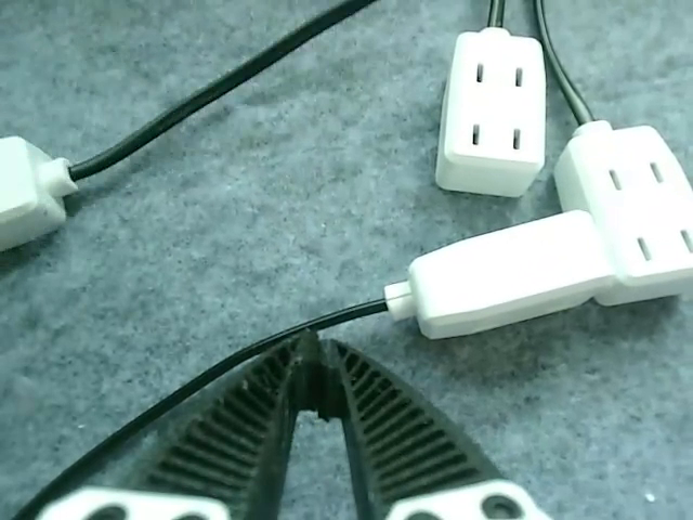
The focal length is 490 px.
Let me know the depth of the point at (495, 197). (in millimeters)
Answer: 159 mm
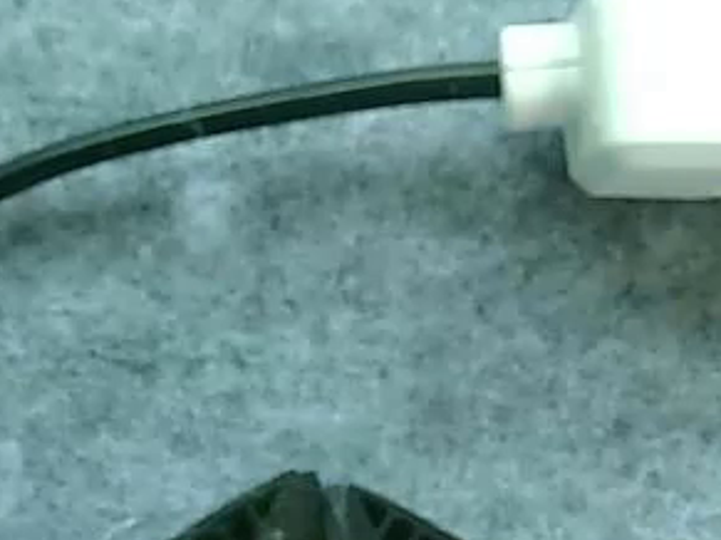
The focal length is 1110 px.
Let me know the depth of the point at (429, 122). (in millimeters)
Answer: 122 mm
